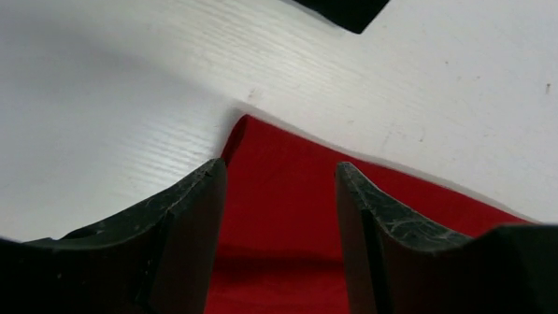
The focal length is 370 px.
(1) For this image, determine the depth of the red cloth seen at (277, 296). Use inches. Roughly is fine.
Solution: 11 in
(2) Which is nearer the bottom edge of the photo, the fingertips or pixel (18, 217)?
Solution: pixel (18, 217)
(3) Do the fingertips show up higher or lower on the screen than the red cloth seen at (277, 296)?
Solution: higher
